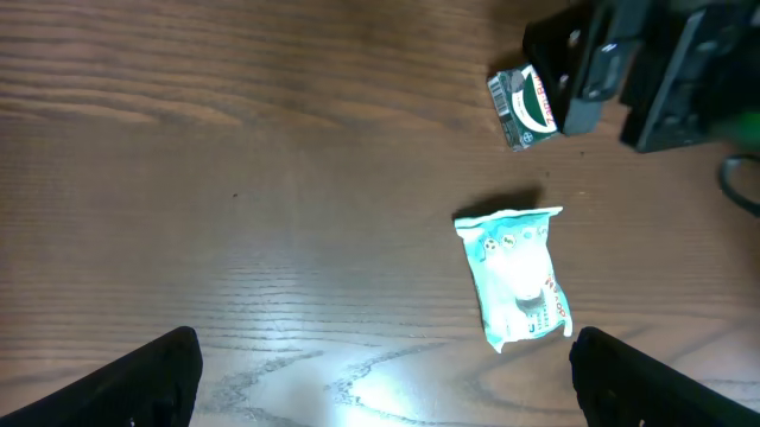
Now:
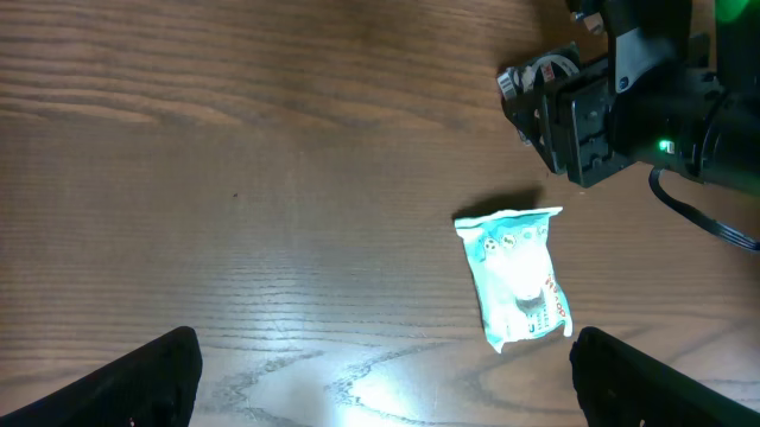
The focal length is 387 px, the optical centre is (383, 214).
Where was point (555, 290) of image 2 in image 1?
[555, 289]
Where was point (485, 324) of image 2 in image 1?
[485, 324]
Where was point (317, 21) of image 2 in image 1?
[317, 21]
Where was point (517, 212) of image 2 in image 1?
[517, 212]
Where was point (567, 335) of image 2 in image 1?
[567, 335]
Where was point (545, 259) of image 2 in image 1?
[545, 258]
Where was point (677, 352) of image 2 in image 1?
[677, 352]
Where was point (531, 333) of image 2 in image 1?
[531, 333]
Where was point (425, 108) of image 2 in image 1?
[425, 108]
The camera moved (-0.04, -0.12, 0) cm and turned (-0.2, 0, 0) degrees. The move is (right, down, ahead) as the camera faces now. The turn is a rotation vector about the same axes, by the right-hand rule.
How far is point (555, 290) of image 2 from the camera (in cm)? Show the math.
Match in image 1: (555, 289)
Lens distortion: small
Corrected for the turn = (555, 289) rotated by (0.2, 0, 0) degrees = (555, 288)
Disparity in y = 288 − 290 = -2 px, too small to triangulate
Depth by eye ≈ 32.3 cm
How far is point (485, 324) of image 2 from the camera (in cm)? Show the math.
Match in image 1: (485, 324)
Lens distortion: small
Corrected for the turn = (485, 324) rotated by (0.2, 0, 0) degrees = (485, 323)
Disparity in y = 323 − 324 = -1 px, too small to triangulate
Depth by eye ≈ 33.0 cm
